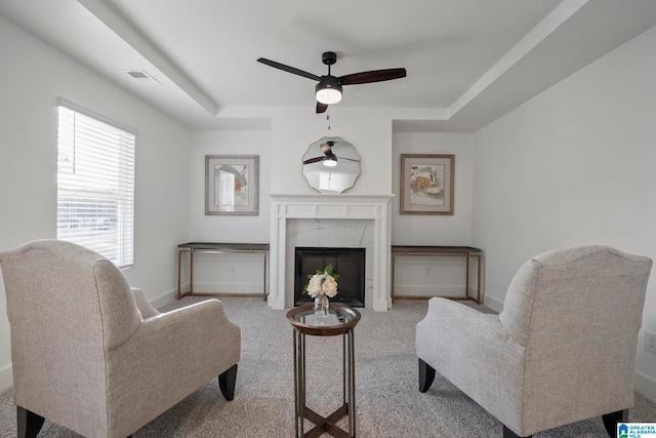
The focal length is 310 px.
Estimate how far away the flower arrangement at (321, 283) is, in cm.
172.5
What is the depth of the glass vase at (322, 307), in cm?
175.6
